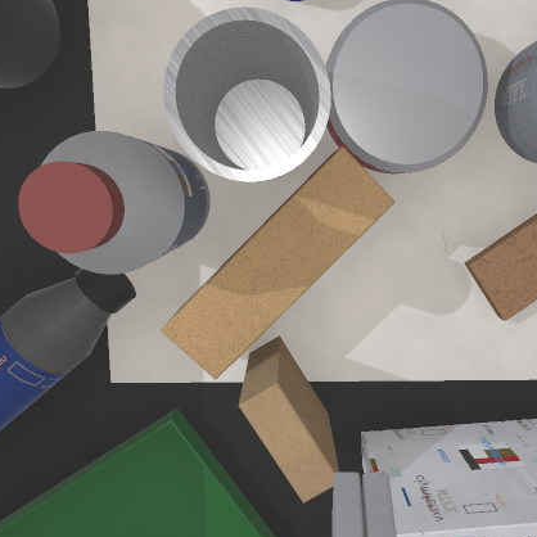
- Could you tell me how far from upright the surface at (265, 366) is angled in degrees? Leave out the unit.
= 0
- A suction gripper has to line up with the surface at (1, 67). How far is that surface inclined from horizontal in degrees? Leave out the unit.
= 87
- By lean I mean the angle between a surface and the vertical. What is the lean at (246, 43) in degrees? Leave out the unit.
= 1
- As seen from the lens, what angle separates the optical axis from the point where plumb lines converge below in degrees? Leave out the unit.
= 9
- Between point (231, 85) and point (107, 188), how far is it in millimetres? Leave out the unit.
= 136
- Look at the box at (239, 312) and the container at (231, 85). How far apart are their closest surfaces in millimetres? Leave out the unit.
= 8
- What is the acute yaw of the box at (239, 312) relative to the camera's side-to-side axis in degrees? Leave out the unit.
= 46
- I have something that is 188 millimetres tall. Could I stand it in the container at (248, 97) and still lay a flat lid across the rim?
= No.
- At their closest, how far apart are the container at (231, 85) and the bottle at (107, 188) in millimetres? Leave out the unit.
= 11
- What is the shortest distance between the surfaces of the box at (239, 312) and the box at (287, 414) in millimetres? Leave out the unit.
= 10
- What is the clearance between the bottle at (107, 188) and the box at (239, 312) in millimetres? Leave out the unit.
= 23
